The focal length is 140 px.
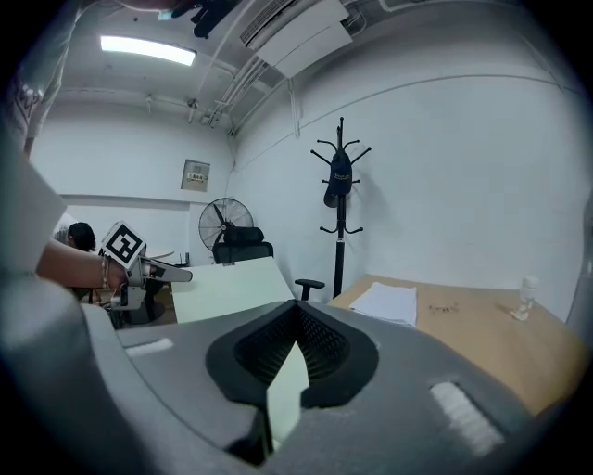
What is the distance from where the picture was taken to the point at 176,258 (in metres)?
1.835

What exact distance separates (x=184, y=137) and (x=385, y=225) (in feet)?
10.160

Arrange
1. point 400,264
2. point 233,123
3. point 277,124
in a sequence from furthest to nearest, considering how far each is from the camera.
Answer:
point 233,123 → point 277,124 → point 400,264

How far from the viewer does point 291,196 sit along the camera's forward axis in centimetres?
135.5

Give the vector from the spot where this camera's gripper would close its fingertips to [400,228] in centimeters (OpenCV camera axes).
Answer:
(62.8, -8.3, 61.4)

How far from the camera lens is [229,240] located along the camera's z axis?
1.049 m

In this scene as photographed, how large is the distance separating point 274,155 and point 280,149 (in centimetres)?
10.7

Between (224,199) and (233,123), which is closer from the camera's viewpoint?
(224,199)

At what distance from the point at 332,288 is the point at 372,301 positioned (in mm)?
601

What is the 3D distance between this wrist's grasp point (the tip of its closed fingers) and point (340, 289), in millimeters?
825

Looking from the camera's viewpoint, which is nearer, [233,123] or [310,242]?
[310,242]

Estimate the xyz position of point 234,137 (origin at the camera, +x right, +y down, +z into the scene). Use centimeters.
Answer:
(-123.2, -192.8, 235.8)

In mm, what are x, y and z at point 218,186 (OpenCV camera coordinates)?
(-1418, -868, 2281)

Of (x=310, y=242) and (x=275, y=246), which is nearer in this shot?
(x=310, y=242)

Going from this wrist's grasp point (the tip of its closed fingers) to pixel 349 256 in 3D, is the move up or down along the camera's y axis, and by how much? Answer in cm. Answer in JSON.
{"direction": "down", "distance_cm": 10.9}

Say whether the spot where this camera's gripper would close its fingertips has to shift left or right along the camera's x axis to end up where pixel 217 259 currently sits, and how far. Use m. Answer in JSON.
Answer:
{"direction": "left", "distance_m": 0.570}

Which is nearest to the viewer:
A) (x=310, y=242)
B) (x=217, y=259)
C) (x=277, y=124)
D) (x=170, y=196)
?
(x=217, y=259)

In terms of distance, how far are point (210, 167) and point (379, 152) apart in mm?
2584

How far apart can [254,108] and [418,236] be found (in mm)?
2632

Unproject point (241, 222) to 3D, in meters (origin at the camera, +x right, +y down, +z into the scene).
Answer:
(-0.711, -0.150, 1.738)

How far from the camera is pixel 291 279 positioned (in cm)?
136.4

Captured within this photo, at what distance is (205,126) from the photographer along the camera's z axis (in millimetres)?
1934

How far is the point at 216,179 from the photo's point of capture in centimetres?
224.7

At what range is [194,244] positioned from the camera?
2084 millimetres

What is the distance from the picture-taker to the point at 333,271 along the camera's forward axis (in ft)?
3.420

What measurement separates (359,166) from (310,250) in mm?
758

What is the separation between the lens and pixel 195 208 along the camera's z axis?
82.11 inches
